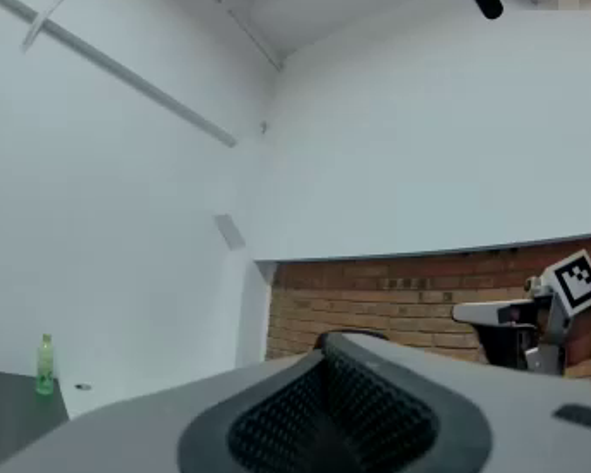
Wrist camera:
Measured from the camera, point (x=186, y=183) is 135.8 centimeters away.
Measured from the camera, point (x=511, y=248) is 72.8 centimeters away.
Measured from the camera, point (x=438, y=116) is 86.9 centimeters away.
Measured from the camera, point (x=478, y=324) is 27.9 centimeters away.
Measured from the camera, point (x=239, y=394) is 7.7 centimeters away.
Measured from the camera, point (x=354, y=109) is 112.6 centimeters away.
